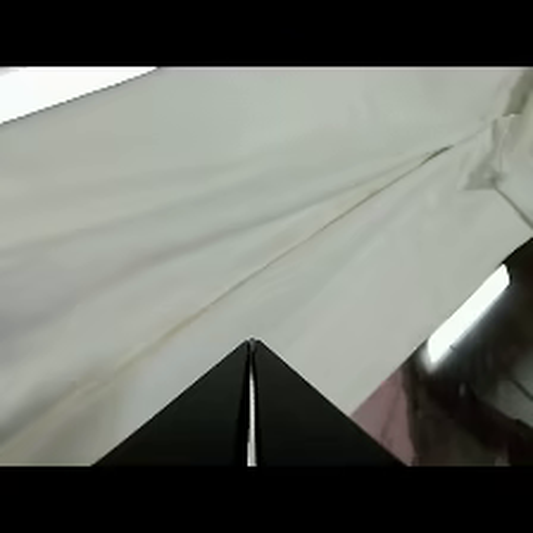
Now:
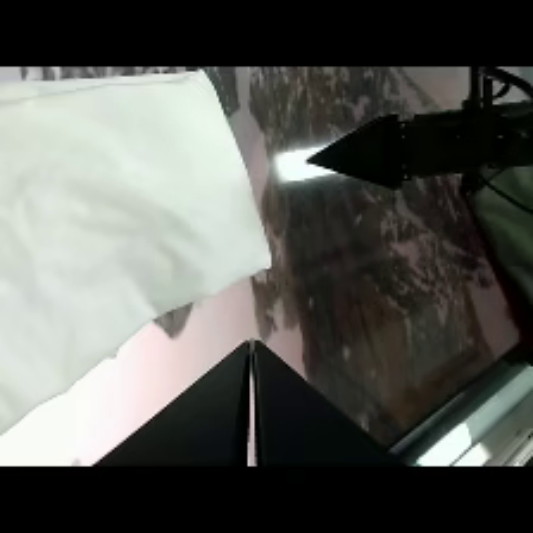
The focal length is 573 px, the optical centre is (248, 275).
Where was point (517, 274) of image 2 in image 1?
out of view
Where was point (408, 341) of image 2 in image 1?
out of view
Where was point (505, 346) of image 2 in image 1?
out of view
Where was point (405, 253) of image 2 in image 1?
out of view
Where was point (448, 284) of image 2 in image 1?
out of view
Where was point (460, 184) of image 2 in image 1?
out of view
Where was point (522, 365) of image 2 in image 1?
out of view
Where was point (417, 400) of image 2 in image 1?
out of view
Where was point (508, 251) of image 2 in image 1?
out of view
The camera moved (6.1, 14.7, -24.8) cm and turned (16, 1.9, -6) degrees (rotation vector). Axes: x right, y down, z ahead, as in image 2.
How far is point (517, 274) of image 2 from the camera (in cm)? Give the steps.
Same point in image 1: out of view, so can't triangulate
Depth by eye ≈ 85.8 cm
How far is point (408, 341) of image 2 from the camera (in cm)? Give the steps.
Same point in image 1: out of view, so can't triangulate
Depth by eye ≈ 72.4 cm
